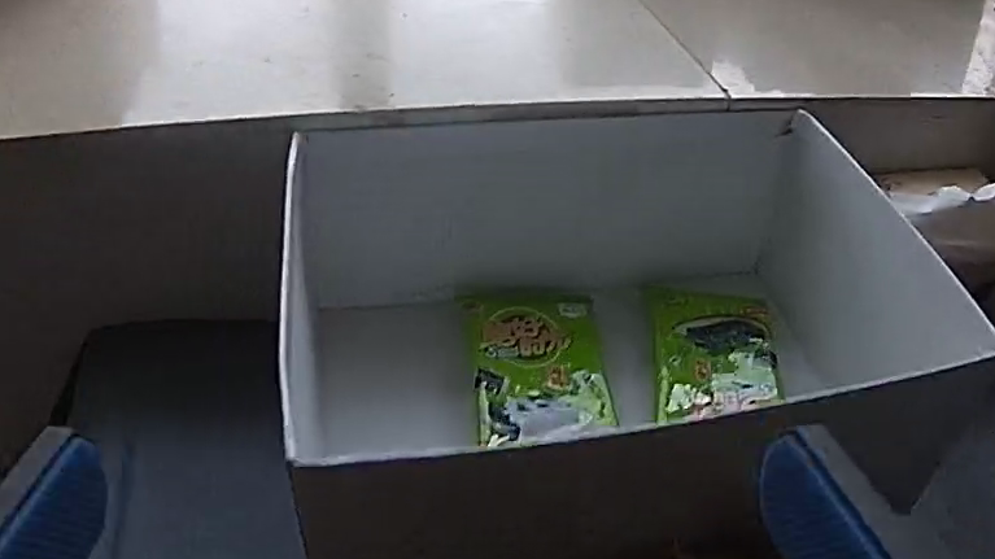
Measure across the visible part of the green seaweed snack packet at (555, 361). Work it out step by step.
Actual size ≈ 6.7 cm
Edge pixels: (475, 371), (600, 356)
Apparent size = sqrt((600 - 475)^2 + (371 - 356)^2) = 126 px
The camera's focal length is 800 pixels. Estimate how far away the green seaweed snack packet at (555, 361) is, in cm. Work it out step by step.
Depth = focal length * actual size / apparent size = 800 * 6.7 / 126 = 42.5 cm
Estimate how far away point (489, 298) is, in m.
0.45
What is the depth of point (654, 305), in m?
0.45
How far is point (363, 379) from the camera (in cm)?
41.5
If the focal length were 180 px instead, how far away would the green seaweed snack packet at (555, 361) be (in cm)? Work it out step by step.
Depth = focal length * actual size / apparent size = 180 * 6.7 / 126 = 9.6 cm
